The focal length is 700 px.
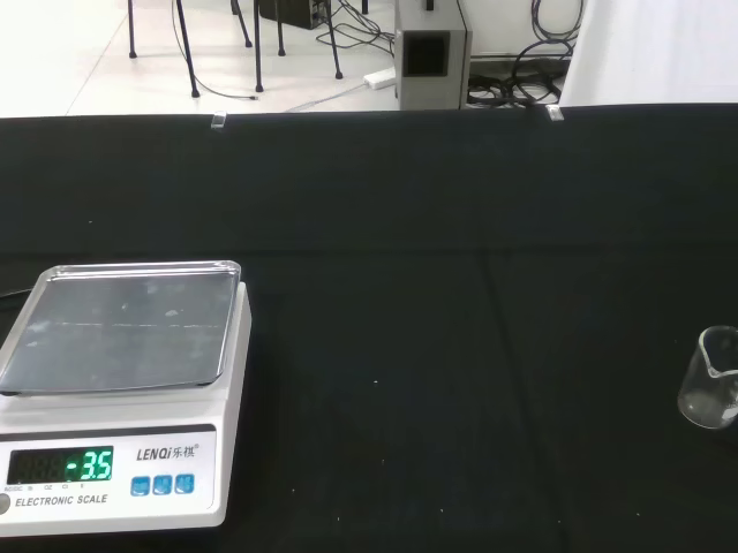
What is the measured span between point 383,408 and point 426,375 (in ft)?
0.188

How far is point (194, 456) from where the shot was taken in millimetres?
533

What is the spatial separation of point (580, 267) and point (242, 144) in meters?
0.492

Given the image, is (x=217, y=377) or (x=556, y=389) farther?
(x=556, y=389)

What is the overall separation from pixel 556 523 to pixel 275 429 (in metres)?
0.245

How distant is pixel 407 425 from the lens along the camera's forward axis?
621 mm

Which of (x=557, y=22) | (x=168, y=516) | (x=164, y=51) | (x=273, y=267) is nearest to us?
(x=168, y=516)

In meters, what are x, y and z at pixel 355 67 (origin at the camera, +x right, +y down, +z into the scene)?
(-0.070, -0.901, 3.018)

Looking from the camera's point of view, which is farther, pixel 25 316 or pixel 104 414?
pixel 25 316

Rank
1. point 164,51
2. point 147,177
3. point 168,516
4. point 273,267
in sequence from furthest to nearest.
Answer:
point 164,51
point 147,177
point 273,267
point 168,516

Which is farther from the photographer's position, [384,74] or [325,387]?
[384,74]

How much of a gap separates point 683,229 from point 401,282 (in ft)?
1.156

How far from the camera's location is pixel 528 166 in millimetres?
950

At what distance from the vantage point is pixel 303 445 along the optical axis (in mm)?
606

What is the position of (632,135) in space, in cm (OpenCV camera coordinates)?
(37.2, -20.4, 101.5)

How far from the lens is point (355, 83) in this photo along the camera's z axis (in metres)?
2.904

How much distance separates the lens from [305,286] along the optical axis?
0.762 meters

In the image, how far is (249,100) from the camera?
9.151 ft

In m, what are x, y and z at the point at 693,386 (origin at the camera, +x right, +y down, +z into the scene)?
(0.274, 0.093, 0.606)

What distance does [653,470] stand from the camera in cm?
59.0

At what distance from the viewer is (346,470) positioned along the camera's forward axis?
58.6 centimetres

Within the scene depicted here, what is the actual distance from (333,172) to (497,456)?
18.66 inches

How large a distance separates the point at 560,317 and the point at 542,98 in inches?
85.12
